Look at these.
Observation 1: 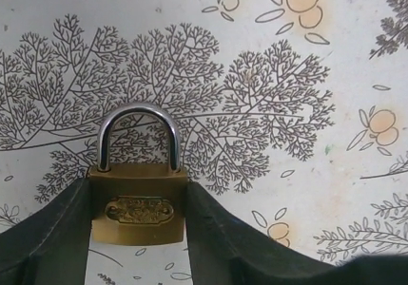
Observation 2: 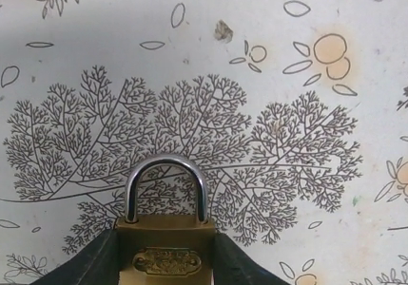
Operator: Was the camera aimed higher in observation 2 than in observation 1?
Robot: yes
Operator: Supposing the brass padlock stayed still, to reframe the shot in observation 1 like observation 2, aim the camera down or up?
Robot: up
